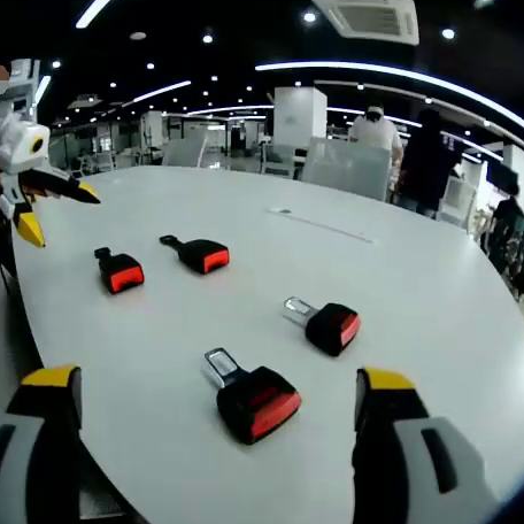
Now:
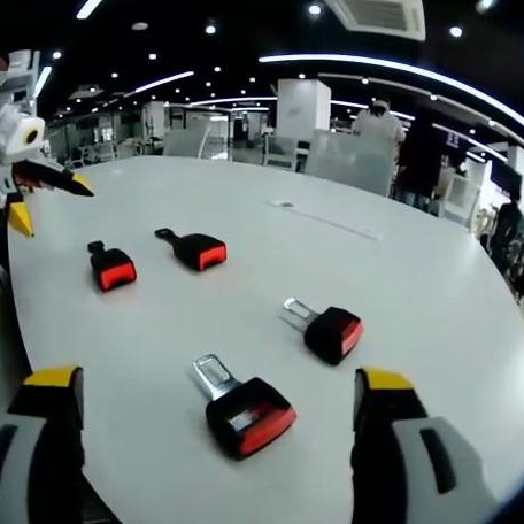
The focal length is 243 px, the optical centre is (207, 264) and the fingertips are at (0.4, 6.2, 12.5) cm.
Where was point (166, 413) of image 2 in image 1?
[176, 404]
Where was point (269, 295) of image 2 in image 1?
[271, 295]
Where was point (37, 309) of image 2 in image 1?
[46, 315]
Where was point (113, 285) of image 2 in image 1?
[122, 288]
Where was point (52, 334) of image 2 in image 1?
[62, 338]
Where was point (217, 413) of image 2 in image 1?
[227, 399]
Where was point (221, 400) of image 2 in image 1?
[230, 388]
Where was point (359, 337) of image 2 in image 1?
[357, 329]
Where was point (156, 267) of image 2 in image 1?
[162, 271]
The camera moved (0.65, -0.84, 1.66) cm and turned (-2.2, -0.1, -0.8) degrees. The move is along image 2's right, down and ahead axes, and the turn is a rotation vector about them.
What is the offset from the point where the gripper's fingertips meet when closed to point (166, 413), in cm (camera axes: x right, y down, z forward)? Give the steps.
Same point in image 1: (176, 404)
Lens distortion: too large to triangulate
Depth ≈ 15.5 cm
Right of the camera ≈ -3.1 cm
Down from the camera ≈ 11.1 cm
Offset = (right, down, depth) - fingertips = (-3.1, 11.1, 15.5) - (0.4, 6.2, 12.5) = (-3.5, 4.9, 3.0) cm
Is that point where the fingertips would close? no
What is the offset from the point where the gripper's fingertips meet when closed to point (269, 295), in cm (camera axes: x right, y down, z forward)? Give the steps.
Same point in image 1: (271, 295)
Lens distortion: small
With the camera's turn undone = (271, 295) rotated by (2.2, 0.1, 0.8) degrees = (271, 286)
Disparity in y = 286 - 295 = -9 px, too small to triangulate
Depth ≈ 27.9 cm
Right of the camera ≈ 7.3 cm
Down from the camera ≈ 3.7 cm
Offset = (right, down, depth) - fingertips = (7.3, 3.7, 27.9) - (0.4, 6.2, 12.5) = (6.9, -2.5, 15.4) cm
Is that point where the fingertips would close? no
